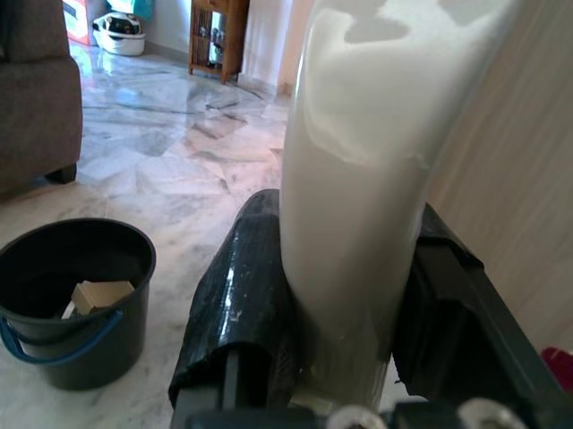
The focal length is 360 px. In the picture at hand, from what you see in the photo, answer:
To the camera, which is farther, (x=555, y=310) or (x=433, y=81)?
(x=555, y=310)

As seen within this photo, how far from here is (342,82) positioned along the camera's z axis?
91mm

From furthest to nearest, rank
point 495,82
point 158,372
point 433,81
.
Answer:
point 158,372, point 495,82, point 433,81

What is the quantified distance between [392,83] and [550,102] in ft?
2.462

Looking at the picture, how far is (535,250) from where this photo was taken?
0.789 metres

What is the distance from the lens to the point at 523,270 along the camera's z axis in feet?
2.677

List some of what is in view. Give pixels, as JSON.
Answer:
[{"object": "dustpan handle", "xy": [358, 178]}]

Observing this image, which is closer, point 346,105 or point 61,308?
point 346,105

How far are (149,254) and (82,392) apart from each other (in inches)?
13.38

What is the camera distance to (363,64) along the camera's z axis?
0.087 metres

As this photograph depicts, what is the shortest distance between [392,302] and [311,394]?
0.084 ft

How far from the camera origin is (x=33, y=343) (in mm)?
638

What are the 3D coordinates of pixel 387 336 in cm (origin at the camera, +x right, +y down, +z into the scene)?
(2.0, 2.5, 7.2)

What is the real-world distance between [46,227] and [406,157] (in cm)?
86.4

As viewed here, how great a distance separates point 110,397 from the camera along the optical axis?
0.792m

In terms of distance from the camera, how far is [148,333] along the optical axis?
919mm

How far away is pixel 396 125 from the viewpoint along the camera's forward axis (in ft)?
0.281

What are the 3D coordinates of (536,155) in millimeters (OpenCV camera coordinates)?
(486, -102, 707)
